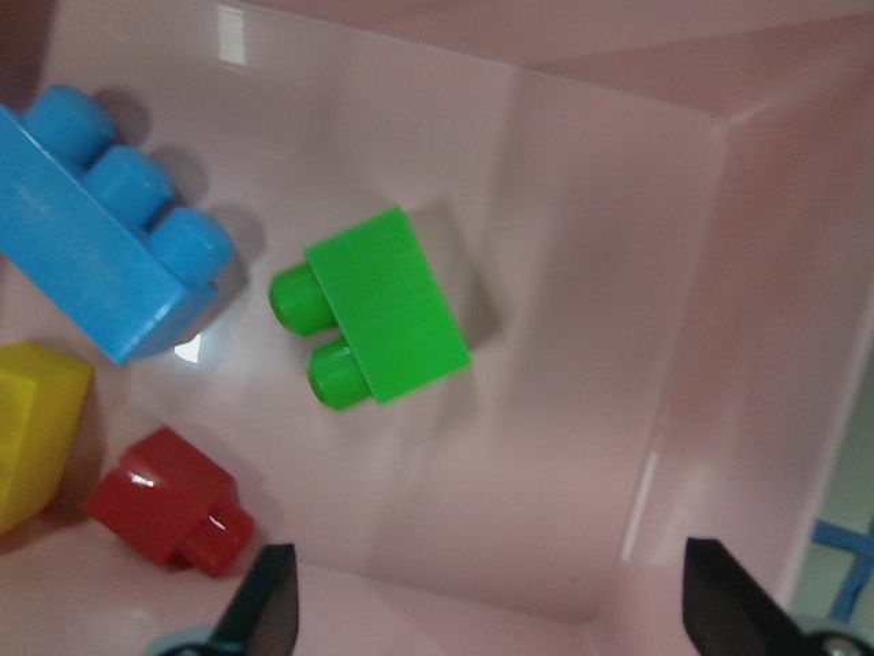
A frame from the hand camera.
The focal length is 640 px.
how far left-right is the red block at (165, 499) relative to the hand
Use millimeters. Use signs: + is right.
-115
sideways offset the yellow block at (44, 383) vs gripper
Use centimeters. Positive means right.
-15.4
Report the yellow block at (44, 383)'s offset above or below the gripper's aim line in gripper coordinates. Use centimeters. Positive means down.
-3.0
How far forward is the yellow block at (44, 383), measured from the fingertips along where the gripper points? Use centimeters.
7.1
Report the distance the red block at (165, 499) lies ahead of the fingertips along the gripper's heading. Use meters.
0.076
